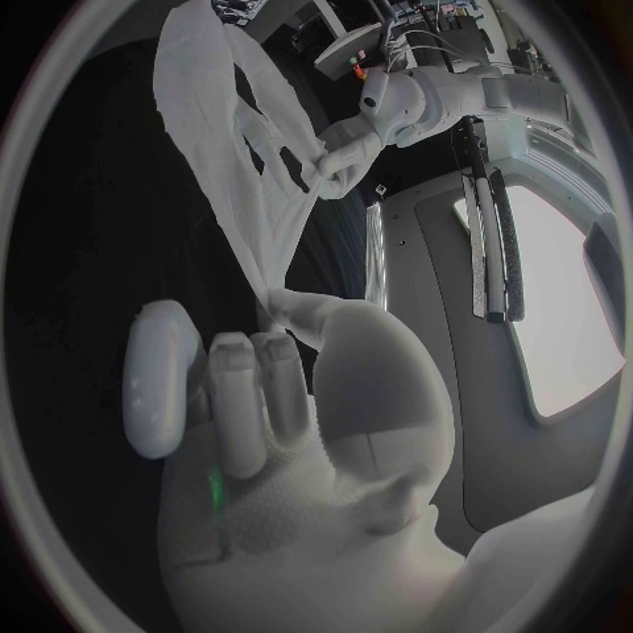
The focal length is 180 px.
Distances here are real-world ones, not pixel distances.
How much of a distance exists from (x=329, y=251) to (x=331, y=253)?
1.57 inches

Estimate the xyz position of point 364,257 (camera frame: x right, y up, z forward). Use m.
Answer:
(0.605, 0.533, 1.926)

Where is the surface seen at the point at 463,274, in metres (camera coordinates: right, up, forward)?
(1.380, 0.299, 1.242)

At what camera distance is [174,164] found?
38.5 centimetres

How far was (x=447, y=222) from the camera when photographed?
159.4 centimetres

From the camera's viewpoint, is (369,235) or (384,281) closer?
(384,281)

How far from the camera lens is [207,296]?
48.3cm

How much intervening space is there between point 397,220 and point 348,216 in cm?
91.1

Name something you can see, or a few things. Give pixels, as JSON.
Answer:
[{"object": "mask", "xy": [243, 147]}]

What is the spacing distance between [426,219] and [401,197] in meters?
0.732

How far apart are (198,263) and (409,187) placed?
3.083m

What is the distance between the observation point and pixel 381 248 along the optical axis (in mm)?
2023

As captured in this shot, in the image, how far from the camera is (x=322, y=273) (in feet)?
3.500

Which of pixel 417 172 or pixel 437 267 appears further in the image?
pixel 417 172

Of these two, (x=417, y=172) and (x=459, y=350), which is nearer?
(x=459, y=350)

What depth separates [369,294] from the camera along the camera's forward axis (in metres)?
1.741

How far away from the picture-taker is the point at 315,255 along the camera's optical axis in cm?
102.7

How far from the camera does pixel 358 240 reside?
1822mm
